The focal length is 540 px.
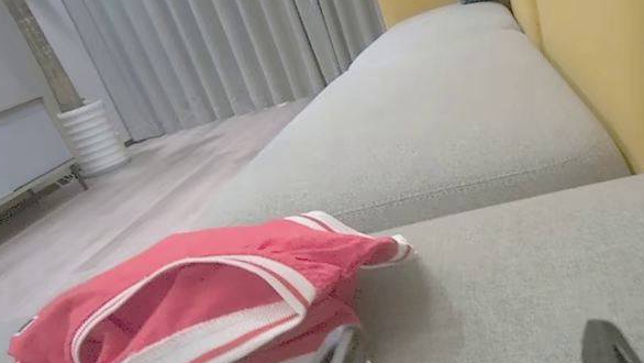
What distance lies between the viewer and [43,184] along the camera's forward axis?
311.0 cm

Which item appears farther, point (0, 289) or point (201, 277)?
point (0, 289)

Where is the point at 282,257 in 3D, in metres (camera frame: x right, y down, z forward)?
(-0.017, 0.033, 0.246)

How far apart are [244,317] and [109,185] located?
3185mm

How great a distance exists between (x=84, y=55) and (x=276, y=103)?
1.186m

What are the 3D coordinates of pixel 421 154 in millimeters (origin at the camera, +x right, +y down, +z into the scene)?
(116, -34, 656)

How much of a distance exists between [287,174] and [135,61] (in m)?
3.670

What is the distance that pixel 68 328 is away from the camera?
0.257 metres

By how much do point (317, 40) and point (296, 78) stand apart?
0.947 feet

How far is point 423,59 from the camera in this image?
1.261 metres

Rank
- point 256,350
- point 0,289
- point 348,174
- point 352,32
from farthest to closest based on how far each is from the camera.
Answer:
point 352,32
point 0,289
point 348,174
point 256,350

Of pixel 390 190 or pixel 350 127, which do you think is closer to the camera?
pixel 390 190

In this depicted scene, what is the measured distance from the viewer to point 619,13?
567mm

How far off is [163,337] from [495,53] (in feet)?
3.408

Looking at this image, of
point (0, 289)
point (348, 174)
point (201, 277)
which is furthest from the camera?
point (0, 289)

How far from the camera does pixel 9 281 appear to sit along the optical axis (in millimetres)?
2162

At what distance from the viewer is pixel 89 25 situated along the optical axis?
4.138 metres

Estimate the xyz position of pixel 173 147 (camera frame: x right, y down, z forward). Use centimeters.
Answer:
(-86.8, -17.6, 372.1)

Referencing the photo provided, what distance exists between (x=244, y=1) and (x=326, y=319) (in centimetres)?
388.1

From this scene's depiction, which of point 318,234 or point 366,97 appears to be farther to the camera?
point 366,97

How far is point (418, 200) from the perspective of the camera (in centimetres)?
60.7

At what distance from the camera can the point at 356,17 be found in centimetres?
380.5

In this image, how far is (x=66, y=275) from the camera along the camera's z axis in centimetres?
197.7
